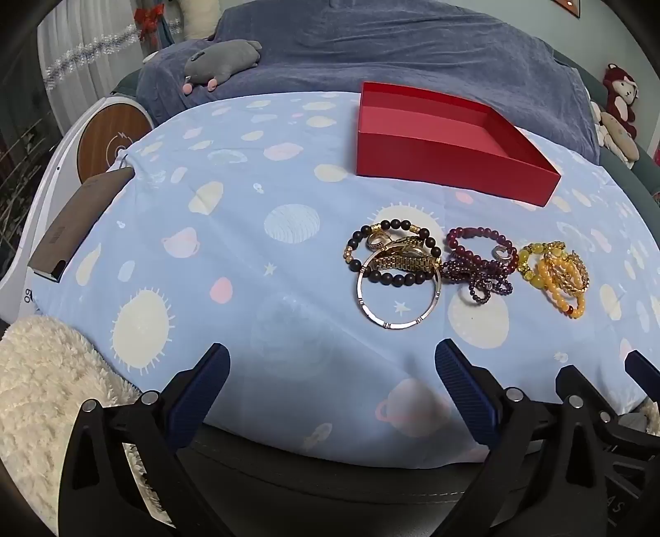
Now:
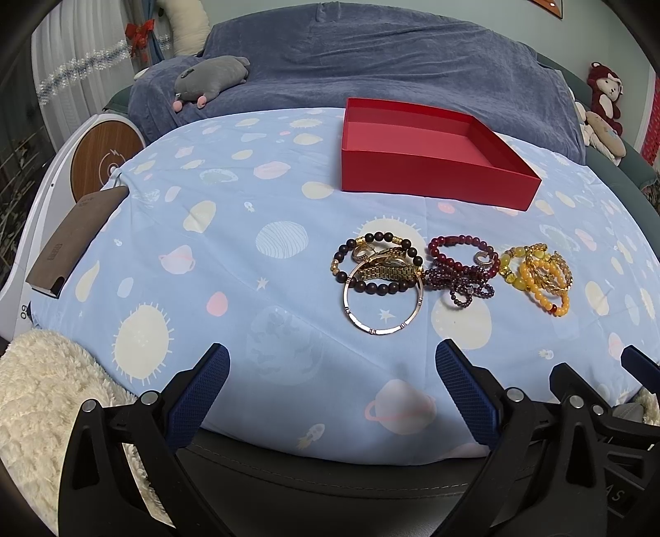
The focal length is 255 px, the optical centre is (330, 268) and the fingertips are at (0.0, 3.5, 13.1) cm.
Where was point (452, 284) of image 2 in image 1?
[471, 279]
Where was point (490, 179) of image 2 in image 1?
[509, 171]
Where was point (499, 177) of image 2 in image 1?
[518, 169]
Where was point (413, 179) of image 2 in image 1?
[431, 166]
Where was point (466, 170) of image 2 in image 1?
[485, 160]
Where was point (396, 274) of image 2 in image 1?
[413, 265]
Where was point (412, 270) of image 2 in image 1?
[430, 261]
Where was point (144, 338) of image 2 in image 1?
[144, 325]
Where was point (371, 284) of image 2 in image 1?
[387, 274]
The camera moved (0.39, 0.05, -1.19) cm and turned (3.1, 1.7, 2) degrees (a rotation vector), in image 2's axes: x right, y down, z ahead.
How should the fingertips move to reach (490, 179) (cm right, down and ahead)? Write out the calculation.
In image 1: (509, 171)
Lens distortion: too large to triangulate
Depth by eye ≈ 22.5 cm
Right of the camera ≈ 17.4 cm
Down from the camera ≈ -9.7 cm
Offset = (right, down, depth) - fingertips = (17.4, -9.7, 22.5) - (0.0, 3.5, 13.1) = (17.4, -13.2, 9.4) cm
Between the fingers? no
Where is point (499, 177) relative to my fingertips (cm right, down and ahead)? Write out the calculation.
In image 1: (518, 169)
Lens distortion: too large to triangulate
Depth by eye ≈ 22.0 cm
Right of the camera ≈ 18.4 cm
Down from the camera ≈ -10.0 cm
Offset = (right, down, depth) - fingertips = (18.4, -10.0, 22.0) - (0.0, 3.5, 13.1) = (18.4, -13.5, 8.9) cm
Between the fingers? no
